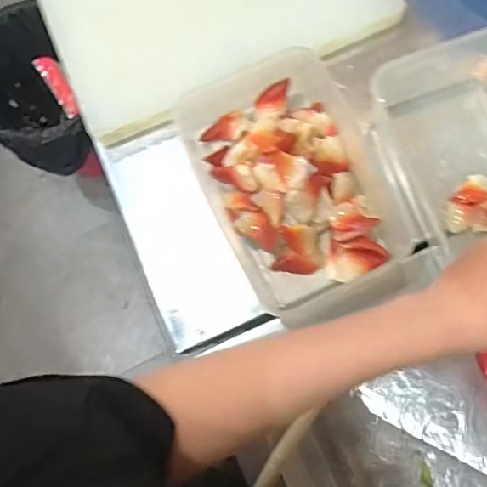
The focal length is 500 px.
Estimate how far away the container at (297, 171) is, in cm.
54.2
